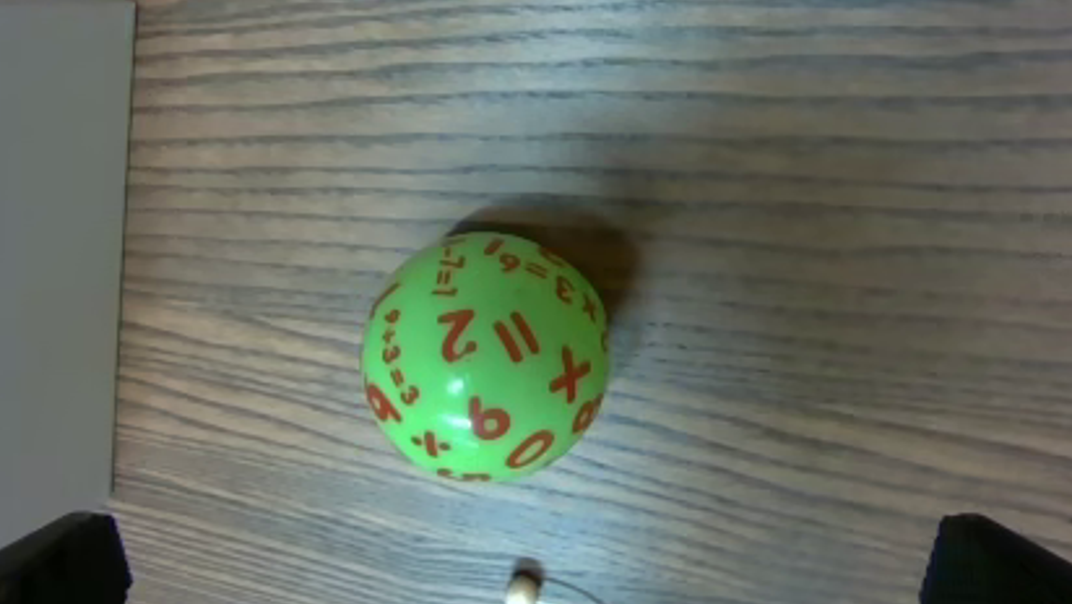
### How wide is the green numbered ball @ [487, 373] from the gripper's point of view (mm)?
It measures about 61 millimetres.

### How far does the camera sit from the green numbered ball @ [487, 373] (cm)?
About 19.4 centimetres.

